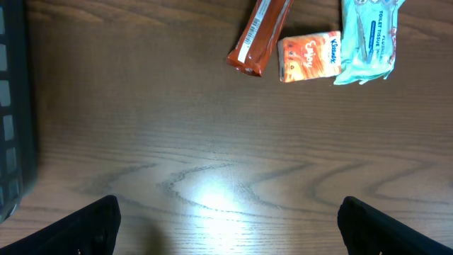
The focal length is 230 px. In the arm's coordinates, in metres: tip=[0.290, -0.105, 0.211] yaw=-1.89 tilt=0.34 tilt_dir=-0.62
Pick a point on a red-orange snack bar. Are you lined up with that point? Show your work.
Red-orange snack bar: at (249, 56)
Where the gripper would land: (211, 130)
Gap right in the image ≈ 0.046 m
Gap up in the image ≈ 0.095 m
Image right, in the arm's axes = (cos(yaw), sin(yaw)) = (cos(-1.89), sin(-1.89)) = (-0.314, -0.949)
Image up, in the arm's axes = (-sin(yaw), cos(yaw)) = (0.949, -0.314)
Move = gap right × image right + gap up × image up = 0.046 × (-0.314, -0.949) + 0.095 × (0.949, -0.314) = (0.076, -0.073) m
Target = tip + move = (0.290, -0.105) + (0.076, -0.073) = (0.366, -0.178) m
Length of the move = √(0.076² + (-0.073)²) = 0.105 m
Lined up (within 0.02 m)? 0.105 ≥ 0.02, so no
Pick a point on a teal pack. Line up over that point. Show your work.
Teal pack: at (370, 15)
Where the gripper would land: (211, 130)
Gap right in the image ≈ 0.182 m
Gap up in the image ≈ 0.142 m
Image right, in the arm's axes = (cos(yaw), sin(yaw)) = (cos(-1.89), sin(-1.89)) = (-0.314, -0.949)
Image up, in the arm's axes = (-sin(yaw), cos(yaw)) = (0.949, -0.314)
Move = gap right × image right + gap up × image up = 0.182 × (-0.314, -0.949) + 0.142 × (0.949, -0.314) = (0.078, -0.217) m
Target = tip + move = (0.290, -0.105) + (0.078, -0.217) = (0.368, -0.322) m
Length of the move = √(0.078² + (-0.217)²) = 0.231 m
Already lined up (within 0.02 m)? 0.231 ≥ 0.02, so no
